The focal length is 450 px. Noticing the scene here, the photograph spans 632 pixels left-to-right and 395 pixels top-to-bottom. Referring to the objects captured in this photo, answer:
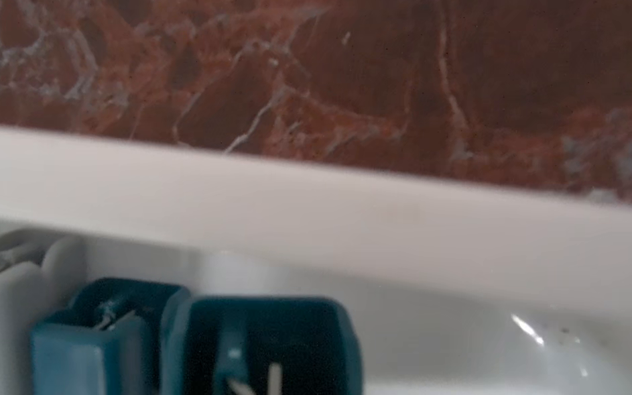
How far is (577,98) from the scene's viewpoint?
103 millimetres

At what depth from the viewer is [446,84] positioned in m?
0.10

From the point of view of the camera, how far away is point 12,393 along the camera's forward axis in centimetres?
8.4

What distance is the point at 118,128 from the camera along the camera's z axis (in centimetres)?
11.0

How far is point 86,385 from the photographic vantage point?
83 mm

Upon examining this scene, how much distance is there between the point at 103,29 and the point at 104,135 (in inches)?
0.94

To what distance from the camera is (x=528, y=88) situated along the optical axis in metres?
0.10

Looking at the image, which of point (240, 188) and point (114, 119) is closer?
point (240, 188)

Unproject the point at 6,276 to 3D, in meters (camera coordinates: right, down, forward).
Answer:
(-0.063, 0.015, 0.083)

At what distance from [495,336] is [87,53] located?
0.379ft

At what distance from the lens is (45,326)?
8.3 cm

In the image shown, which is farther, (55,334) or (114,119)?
(114,119)

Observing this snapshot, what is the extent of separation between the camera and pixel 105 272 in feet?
0.36

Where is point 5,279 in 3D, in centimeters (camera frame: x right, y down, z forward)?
(-6.2, 1.5, 8.2)

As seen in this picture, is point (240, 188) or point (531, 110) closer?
point (240, 188)

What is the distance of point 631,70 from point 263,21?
3.01 inches

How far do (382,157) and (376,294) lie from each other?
0.096ft
